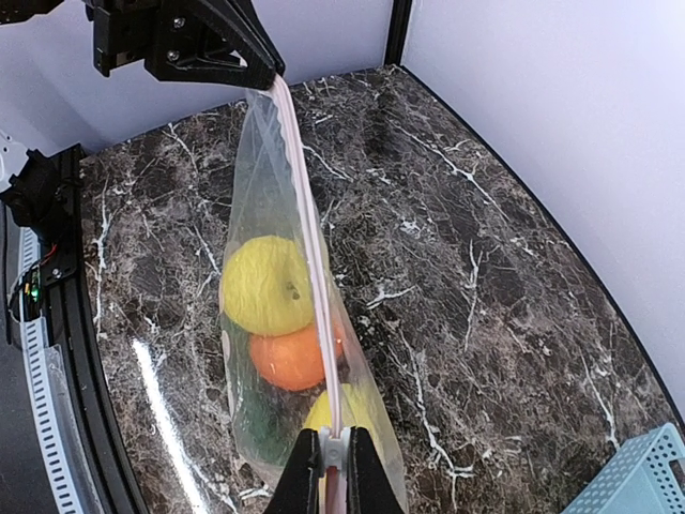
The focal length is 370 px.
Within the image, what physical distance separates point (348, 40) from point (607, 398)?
0.823m

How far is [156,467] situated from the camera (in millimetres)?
333

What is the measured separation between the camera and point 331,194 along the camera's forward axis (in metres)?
0.540

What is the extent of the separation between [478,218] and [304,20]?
0.502 m

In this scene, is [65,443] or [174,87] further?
[174,87]

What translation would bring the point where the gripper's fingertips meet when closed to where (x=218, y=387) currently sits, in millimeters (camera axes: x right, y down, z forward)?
(-130, 96, 295)

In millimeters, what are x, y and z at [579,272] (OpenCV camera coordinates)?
(395, 23, 495)

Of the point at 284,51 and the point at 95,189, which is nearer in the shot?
the point at 95,189

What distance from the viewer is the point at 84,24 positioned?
422mm

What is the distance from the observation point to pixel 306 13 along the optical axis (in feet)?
1.994

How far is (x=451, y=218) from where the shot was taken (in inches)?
20.82

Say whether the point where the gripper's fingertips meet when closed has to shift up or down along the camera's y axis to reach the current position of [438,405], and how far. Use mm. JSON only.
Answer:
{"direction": "down", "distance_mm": 120}

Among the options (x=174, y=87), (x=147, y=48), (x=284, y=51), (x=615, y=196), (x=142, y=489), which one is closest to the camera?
(x=147, y=48)

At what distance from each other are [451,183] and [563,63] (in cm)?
27.4

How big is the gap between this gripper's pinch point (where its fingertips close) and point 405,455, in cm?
32.6

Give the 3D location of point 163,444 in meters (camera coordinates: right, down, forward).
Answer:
(-0.191, 0.211, 0.348)

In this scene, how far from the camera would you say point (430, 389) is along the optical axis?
1.317 ft

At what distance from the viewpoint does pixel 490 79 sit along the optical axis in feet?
1.884

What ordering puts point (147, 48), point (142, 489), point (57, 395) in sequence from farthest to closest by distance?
point (57, 395), point (142, 489), point (147, 48)

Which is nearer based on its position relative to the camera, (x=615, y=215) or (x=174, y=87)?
(x=615, y=215)

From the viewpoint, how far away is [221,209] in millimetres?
515

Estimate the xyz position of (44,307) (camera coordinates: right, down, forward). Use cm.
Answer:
(-41.5, 7.2, 41.2)

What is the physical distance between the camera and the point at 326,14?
62.7 cm

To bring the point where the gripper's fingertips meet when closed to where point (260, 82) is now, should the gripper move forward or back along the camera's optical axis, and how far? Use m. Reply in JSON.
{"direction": "forward", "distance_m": 0.073}

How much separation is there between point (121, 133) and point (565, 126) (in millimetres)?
807

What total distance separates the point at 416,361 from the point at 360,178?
0.289 meters

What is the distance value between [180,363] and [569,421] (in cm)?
50.1
